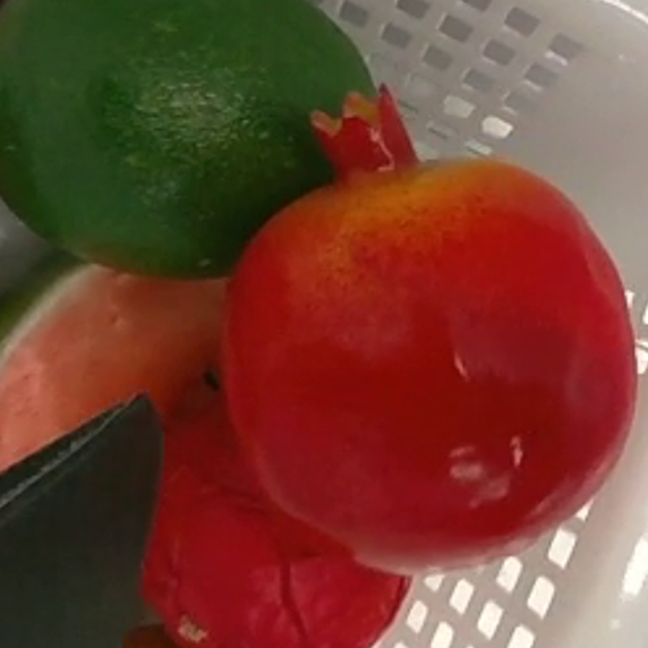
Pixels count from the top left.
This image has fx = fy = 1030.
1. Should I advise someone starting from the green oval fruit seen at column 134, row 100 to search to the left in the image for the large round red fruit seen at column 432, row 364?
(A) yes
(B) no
B
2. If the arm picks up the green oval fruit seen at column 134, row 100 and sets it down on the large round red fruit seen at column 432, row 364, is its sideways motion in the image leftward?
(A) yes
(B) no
B
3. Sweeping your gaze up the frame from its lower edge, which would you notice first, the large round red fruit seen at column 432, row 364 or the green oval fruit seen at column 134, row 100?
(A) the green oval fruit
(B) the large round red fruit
B
